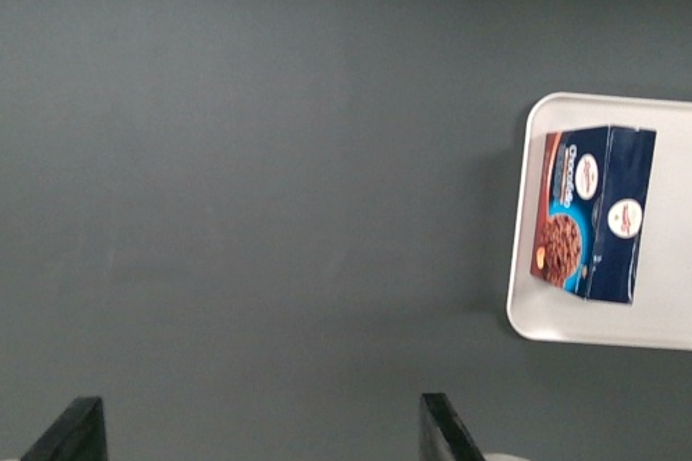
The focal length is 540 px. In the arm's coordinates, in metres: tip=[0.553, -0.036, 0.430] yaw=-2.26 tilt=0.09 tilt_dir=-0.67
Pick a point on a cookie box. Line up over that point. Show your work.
Cookie box: pixel (598, 233)
Where the gripper would land: (284, 240)
Offset right in the picture ≈ 0.273 m
Offset up in the picture ≈ 0.016 m
Picture right, in the arm's axes = (cos(yaw), sin(yaw)) = (cos(-2.26), sin(-2.26)) = (-0.636, -0.772)
Picture up, in the arm's axes = (-sin(yaw), cos(yaw)) = (0.772, -0.636)
Move = offset right × picture right + offset up × picture up = 0.273 × (-0.636, -0.772) + 0.016 × (0.772, -0.636) = (-0.161, -0.221) m
Target = tip + move = (0.553, -0.036) + (-0.161, -0.221) = (0.392, -0.257) m
Length of the move = √((-0.161)² + (-0.221)²) = 0.273 m
Lined up before the move (within 0.02 m)? 0.273 ≥ 0.02, so no
